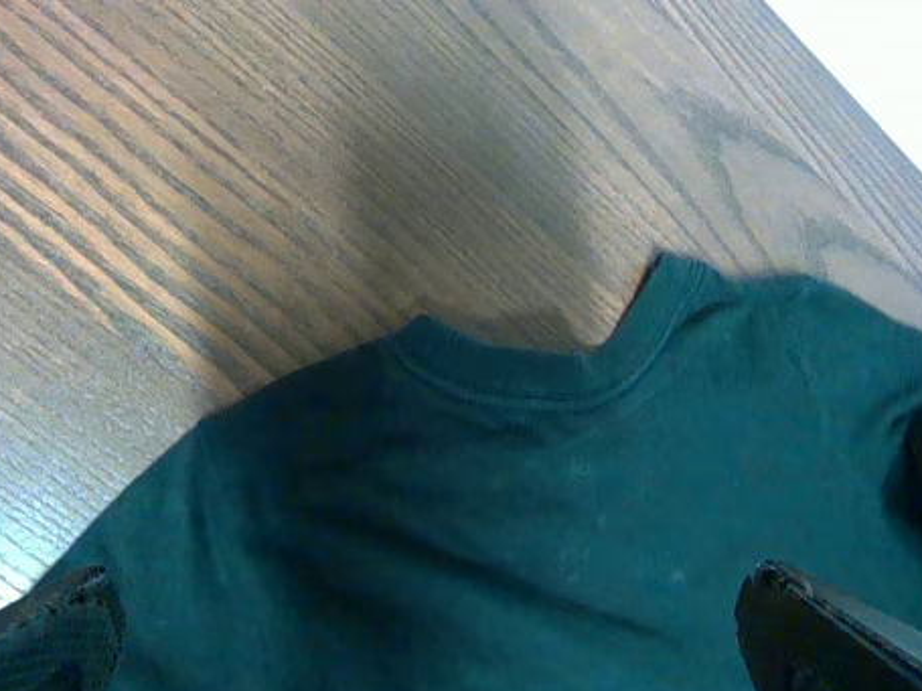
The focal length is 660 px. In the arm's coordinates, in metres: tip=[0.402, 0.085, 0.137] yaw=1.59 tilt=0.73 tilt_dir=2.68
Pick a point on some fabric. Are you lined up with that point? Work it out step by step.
Fabric: at (438, 544)
Where the gripper would land if lowered straight down: (270, 529)
Gap right in the image ≈ 0.064 m
Gap up in the image ≈ -0.006 m
Image right, in the arm's axes = (cos(yaw), sin(yaw)) = (cos(1.59), sin(1.59)) = (-0.019, 1.000)
Image up, in the arm's axes = (-sin(yaw), cos(yaw)) = (-1.000, -0.019)
Move = gap right · image right + gap up · image up = 0.064 · (-0.019, 1.000) + (-0.006) · (-1.000, -0.019) = (0.005, 0.064) m
Target = tip + move = (0.402, 0.085) + (0.005, 0.064) = (0.407, 0.149) m
Distance to move = √(0.005² + 0.064²) = 0.064 m
Lined up (within 0.02 m)? 0.064 ≥ 0.02, so no
